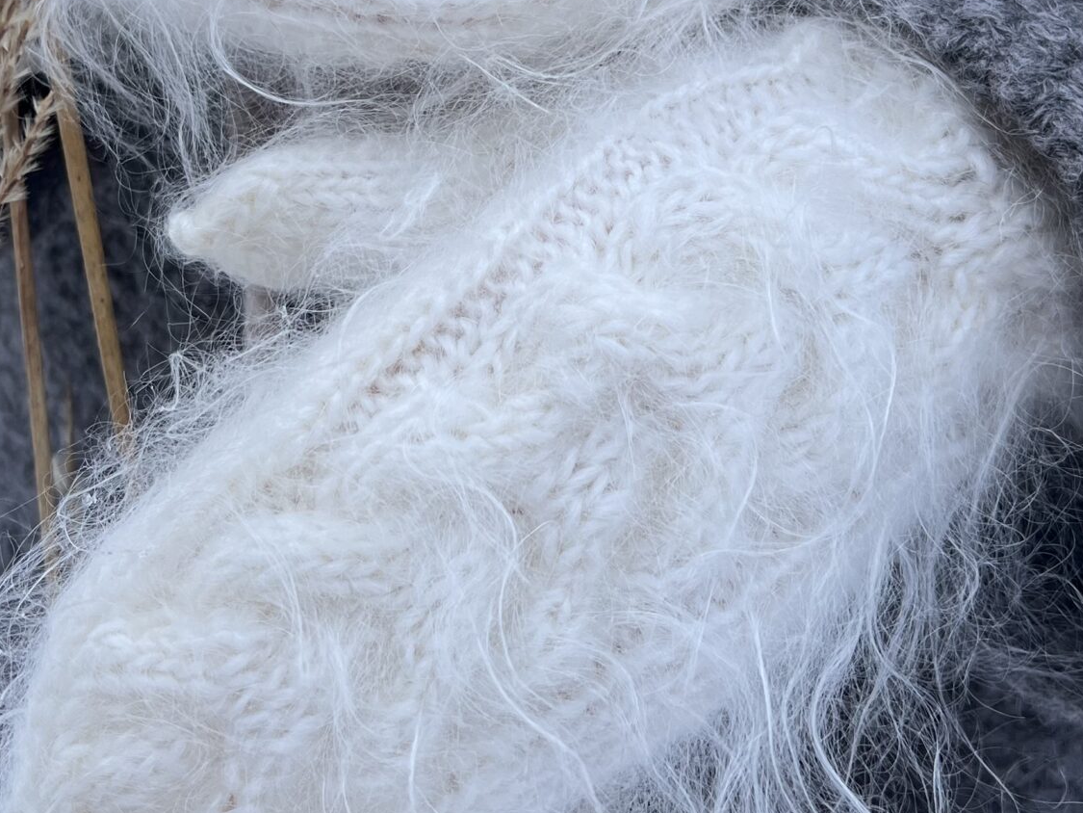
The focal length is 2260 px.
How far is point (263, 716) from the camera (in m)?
0.354
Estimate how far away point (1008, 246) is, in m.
0.390
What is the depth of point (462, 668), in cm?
35.8
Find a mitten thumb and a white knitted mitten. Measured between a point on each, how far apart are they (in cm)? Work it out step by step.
Mitten thumb: pixel (329, 209), depth ≈ 38.9 cm
White knitted mitten: pixel (526, 483), depth ≈ 36.3 cm
Offset across the image ≈ 5.5 cm
Depth offset = 38.9 - 36.3 = 2.6 cm
Total distance = sqrt(offset across the image^2 + depth offset^2) = sqrt(5.5^2 + 2.6^2) = 6.1 cm
